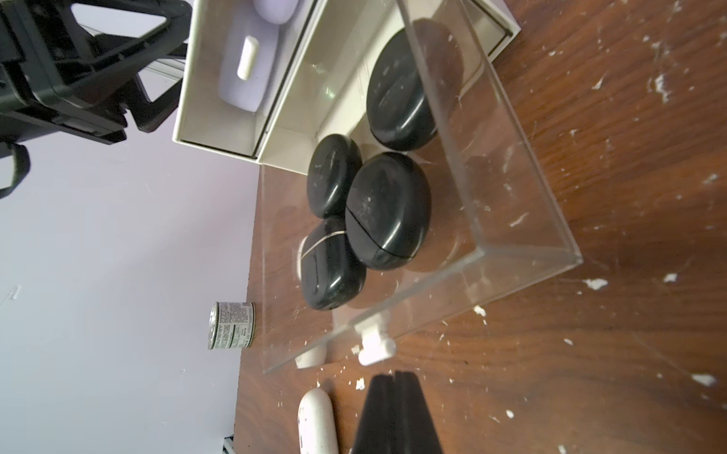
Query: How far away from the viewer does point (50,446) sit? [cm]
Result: About 53.0 cm
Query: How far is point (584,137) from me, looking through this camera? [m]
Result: About 0.129 m
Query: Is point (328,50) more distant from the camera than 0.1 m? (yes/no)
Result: Yes
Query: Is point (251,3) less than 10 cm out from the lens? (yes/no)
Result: No
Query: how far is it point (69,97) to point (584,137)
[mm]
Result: About 279 mm
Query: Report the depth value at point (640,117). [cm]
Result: About 11.2 cm
